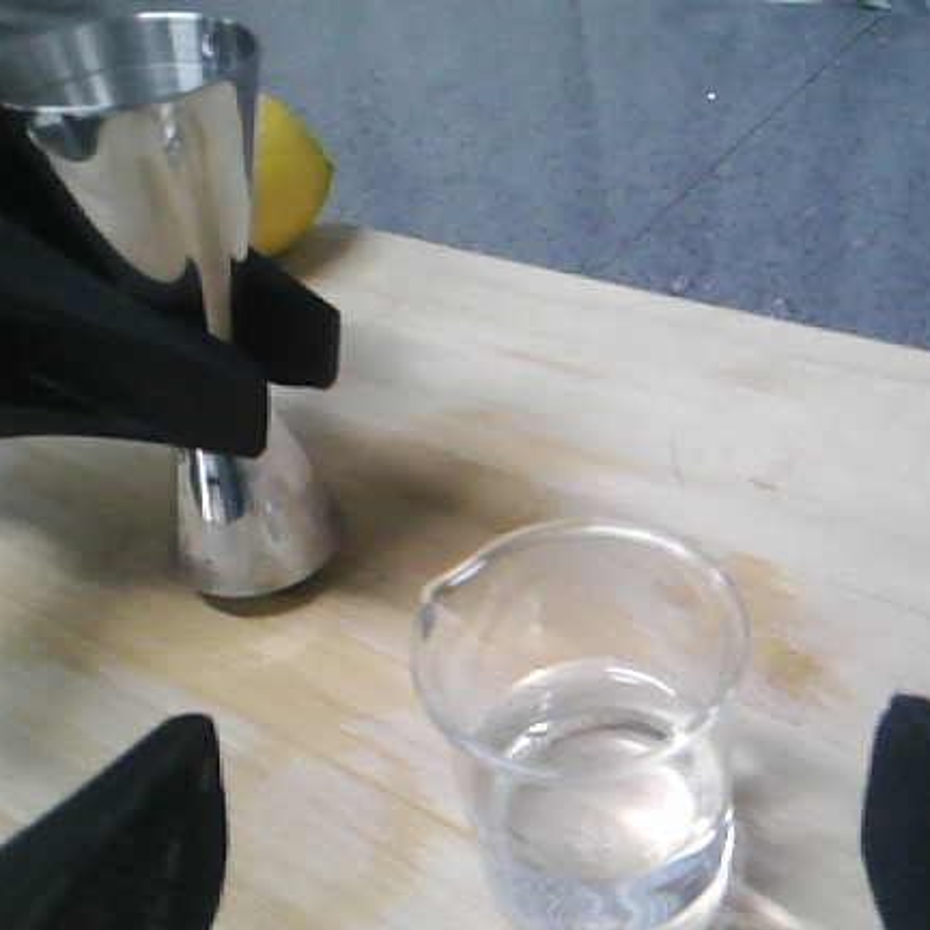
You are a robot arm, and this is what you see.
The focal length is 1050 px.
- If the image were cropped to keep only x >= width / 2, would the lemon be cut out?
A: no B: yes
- B: yes
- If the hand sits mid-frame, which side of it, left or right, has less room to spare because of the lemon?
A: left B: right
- A: left
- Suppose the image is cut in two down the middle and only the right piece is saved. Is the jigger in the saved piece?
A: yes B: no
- B: no
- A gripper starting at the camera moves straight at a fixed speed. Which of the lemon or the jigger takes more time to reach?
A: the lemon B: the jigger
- A: the lemon
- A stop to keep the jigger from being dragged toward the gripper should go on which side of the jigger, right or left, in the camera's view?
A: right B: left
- A: right
